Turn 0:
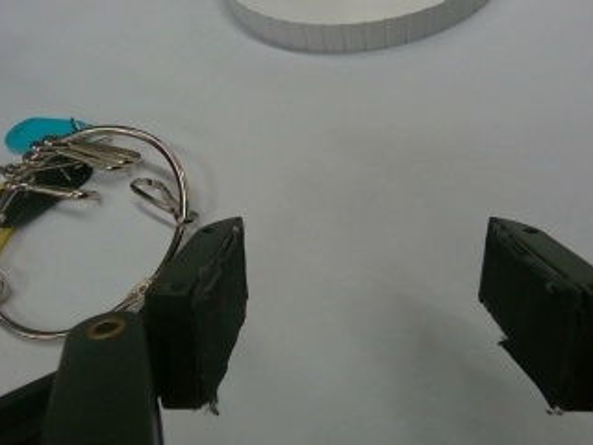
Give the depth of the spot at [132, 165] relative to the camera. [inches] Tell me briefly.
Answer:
7.5 inches or so.
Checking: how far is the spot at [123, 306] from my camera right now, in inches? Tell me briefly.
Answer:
Its depth is about 5.9 inches.
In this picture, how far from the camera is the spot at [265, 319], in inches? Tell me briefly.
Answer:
That's 5.6 inches.
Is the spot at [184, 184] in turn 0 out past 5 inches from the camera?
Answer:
Yes.
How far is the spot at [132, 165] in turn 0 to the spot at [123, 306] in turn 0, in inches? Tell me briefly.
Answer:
That's roughly 2.8 inches.
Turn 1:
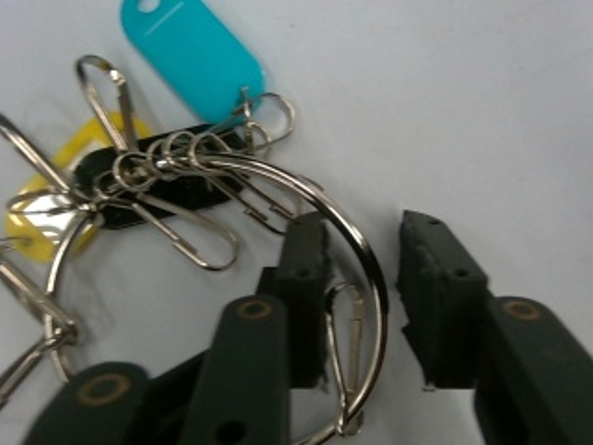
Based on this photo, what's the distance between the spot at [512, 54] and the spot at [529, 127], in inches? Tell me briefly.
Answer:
Around 0.8 inches, point to point.
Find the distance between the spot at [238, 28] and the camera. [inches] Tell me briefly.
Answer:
It's roughly 4.5 inches from the lens.
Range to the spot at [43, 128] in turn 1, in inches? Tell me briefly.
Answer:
It's 4.6 inches away.
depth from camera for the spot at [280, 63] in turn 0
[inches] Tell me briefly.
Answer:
It's about 8.2 inches away.
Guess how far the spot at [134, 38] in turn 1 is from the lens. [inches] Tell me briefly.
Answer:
The camera is 4.4 inches from the spot at [134, 38] in turn 1.
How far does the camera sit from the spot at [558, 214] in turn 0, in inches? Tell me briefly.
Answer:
Somewhere near 5.5 inches.
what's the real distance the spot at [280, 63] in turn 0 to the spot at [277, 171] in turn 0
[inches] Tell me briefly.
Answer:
Roughly 2.7 inches.
